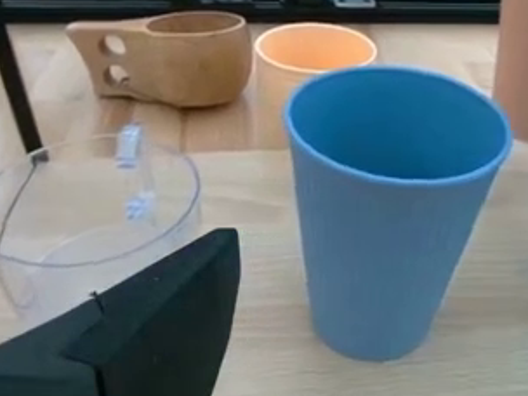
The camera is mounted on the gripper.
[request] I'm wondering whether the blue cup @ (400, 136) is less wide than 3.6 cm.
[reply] No.
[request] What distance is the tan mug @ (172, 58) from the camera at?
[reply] 45.5 cm.
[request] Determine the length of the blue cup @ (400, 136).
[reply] 11.4 cm.
